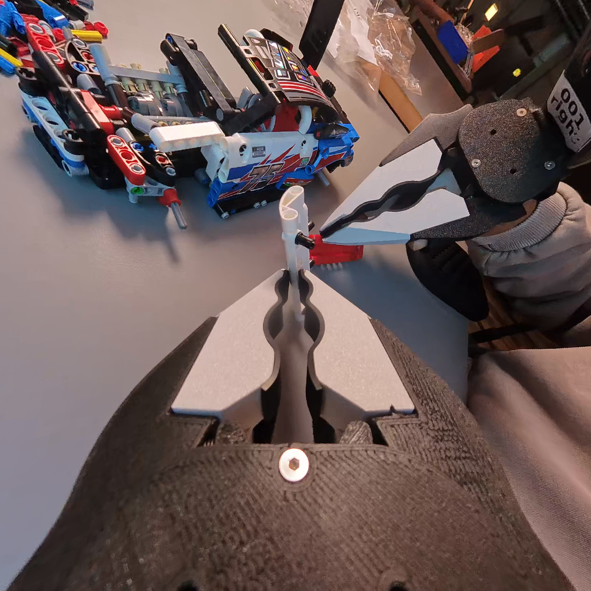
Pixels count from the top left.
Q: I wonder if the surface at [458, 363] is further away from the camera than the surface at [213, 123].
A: Yep
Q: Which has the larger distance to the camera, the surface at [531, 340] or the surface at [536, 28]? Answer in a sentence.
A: Given the surface at [531, 340] and the surface at [536, 28], the farther one from the lens is the surface at [536, 28].
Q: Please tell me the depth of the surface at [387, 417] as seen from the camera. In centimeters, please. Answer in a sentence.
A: The surface at [387, 417] has a depth from the camera of 6.3 cm.
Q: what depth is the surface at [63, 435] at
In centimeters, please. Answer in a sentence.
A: The range from the camera to the surface at [63, 435] is 9.5 cm.
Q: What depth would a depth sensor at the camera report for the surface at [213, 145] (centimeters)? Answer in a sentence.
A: The surface at [213, 145] appears at a camera distance of 14.8 cm.
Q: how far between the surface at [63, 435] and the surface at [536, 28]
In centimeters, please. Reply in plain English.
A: Straight-line distance, the surface at [63, 435] to the surface at [536, 28]: 333.9 cm.
